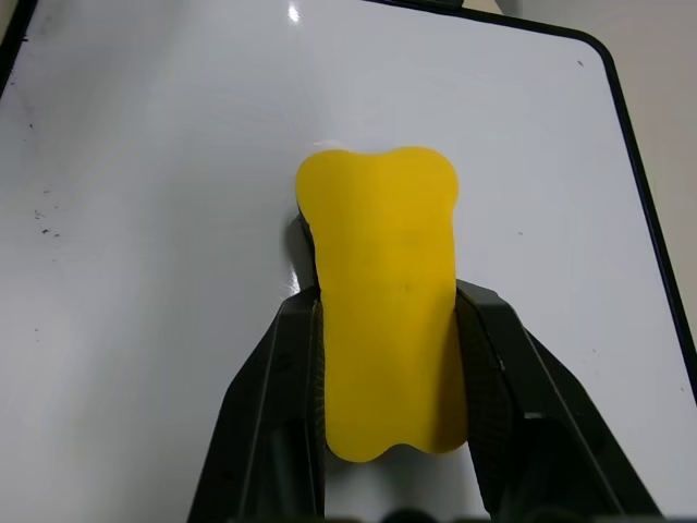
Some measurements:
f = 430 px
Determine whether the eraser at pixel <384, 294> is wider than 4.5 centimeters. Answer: No.
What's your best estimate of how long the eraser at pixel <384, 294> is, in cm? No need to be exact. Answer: 6 centimeters.
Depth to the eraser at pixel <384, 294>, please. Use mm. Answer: 88 millimeters.
